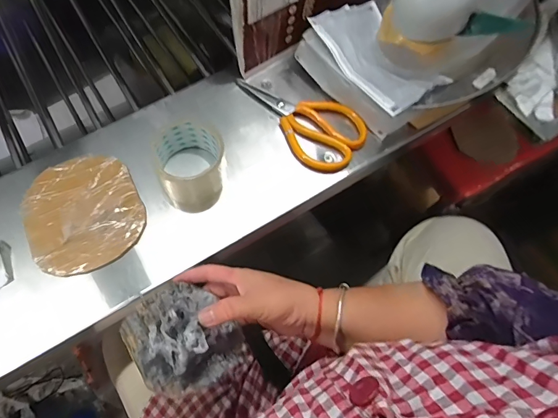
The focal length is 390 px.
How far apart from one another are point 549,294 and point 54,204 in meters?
0.53

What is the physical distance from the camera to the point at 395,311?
1.259 feet

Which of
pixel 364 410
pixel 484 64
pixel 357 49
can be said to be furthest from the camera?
pixel 484 64

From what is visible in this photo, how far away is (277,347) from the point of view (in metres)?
0.51

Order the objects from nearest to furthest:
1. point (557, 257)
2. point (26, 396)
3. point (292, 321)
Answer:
point (292, 321) < point (26, 396) < point (557, 257)

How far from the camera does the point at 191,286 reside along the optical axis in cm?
42.0

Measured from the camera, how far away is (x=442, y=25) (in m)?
0.49

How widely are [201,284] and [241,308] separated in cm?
8.4

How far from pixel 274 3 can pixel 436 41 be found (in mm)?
208

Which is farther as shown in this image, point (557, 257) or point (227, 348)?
point (557, 257)

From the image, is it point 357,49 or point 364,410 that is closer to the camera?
point 364,410

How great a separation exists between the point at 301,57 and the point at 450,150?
0.41 metres

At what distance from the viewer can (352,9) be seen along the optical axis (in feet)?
1.86

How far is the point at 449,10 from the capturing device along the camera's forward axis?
47.5 centimetres

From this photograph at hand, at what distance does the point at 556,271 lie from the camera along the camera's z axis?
124.4cm

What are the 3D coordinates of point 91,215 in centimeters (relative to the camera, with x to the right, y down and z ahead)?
(-23.7, 0.8, 45.5)

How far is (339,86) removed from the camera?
1.759 feet

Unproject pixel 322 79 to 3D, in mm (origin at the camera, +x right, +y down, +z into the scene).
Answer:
(58, -185, 556)

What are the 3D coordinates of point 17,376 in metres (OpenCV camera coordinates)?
(-0.543, 0.347, 0.746)

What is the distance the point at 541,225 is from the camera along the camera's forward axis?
3.896ft

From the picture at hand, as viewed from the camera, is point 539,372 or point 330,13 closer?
point 539,372

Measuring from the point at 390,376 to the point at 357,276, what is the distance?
2.881 feet

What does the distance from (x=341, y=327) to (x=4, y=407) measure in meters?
0.76
